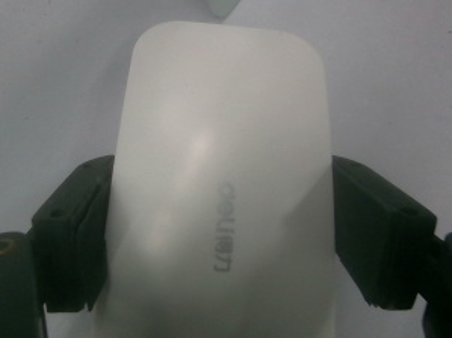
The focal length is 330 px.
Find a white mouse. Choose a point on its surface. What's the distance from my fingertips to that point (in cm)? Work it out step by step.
Where the fingertips would meet: at (214, 178), depth ~ 11.4 cm
White mouse: at (219, 225), depth ~ 8.3 cm
Ahead = object depth - fingertip depth = 8.3 - 11.4 = -3.1 cm
Right of the fingertips ~ -0.1 cm
Down from the fingertips ~ 1.0 cm
Straight-line distance = sqrt(ahead**2 + right**2 + down**2) = sqrt((-3.1)**2 + (-0.1)**2 + 1.0**2) = 3.3 cm
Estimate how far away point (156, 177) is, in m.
0.085
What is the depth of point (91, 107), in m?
0.127
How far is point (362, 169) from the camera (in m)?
0.086
